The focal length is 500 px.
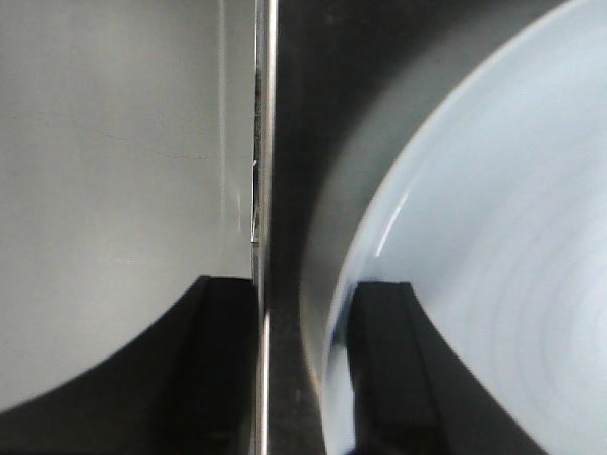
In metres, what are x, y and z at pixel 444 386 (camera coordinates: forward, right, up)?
(0.081, 0.022, -0.025)

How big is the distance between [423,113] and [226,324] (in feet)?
0.214

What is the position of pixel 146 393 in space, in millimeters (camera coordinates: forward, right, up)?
(71, -22, -23)

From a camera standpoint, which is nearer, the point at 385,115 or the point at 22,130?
the point at 385,115

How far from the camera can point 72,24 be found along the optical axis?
2.652ft

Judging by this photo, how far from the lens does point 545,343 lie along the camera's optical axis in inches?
6.29

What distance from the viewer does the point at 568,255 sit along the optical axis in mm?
158

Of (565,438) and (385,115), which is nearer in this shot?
(385,115)

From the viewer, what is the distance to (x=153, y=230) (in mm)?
909

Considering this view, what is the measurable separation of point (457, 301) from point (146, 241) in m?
0.815

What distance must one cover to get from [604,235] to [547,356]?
4.1 centimetres

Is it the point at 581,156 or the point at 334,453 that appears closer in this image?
the point at 334,453

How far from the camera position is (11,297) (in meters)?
0.884

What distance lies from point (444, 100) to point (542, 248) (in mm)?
68

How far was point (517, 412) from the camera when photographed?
15.3 cm

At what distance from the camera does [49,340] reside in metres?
0.935

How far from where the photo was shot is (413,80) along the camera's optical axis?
0.115 m

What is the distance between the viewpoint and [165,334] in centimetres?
9.0

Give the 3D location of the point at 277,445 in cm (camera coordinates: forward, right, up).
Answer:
(13.7, -0.7, -5.8)

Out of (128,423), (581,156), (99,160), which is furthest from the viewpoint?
(99,160)

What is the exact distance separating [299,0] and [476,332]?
0.108m

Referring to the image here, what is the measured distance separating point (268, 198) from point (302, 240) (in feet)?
0.045

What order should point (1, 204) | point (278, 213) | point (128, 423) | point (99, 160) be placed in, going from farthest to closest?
point (99, 160), point (1, 204), point (278, 213), point (128, 423)
